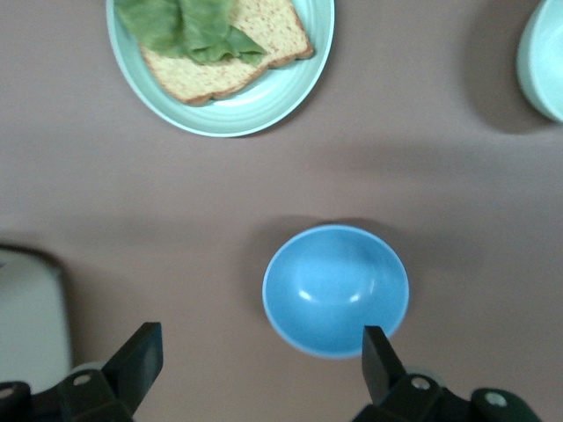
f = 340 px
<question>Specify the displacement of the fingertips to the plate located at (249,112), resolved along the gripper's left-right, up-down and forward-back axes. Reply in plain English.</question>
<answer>Measured from the fingertips in the gripper frame, the plate located at (249,112) lies 2.4 cm left, 14.6 cm up and 17.6 cm forward.</answer>
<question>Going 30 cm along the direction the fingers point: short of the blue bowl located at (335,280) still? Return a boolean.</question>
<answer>False</answer>
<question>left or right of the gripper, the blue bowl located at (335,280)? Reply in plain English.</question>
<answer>To reach the blue bowl located at (335,280), the hand has to go right.</answer>
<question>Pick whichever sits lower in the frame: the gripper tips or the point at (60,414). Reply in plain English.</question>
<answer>The point at (60,414) is lower in the frame.</answer>
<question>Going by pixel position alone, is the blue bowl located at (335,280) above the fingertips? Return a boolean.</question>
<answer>True.</answer>
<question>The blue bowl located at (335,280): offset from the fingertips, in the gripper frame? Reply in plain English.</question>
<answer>In the gripper's frame, the offset from the fingertips to the blue bowl located at (335,280) is 6.5 cm right, 2.7 cm down and 20.2 cm forward.</answer>
